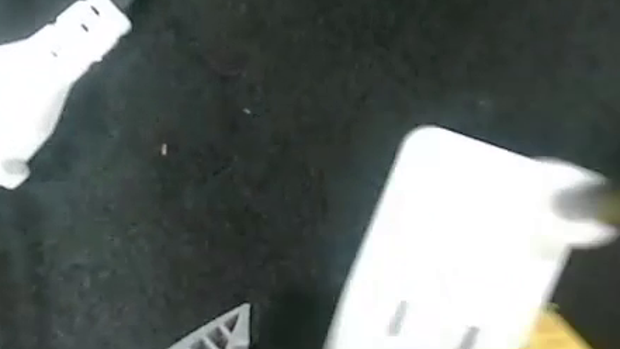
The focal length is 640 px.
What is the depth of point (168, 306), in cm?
13.3
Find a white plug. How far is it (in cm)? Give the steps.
Location: (466, 248)
Opposite edges: (356, 261), (528, 330)
Size in the image = sqrt((528 - 356)**2 + (330 - 261)**2) = 185 px
Actual size ~ 3.2 cm
Distance from the camera = focal length * actual size / size in the image = 640 * 3.2 / 185 = 11.1 cm
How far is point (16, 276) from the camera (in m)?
0.135
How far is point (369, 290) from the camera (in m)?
0.115
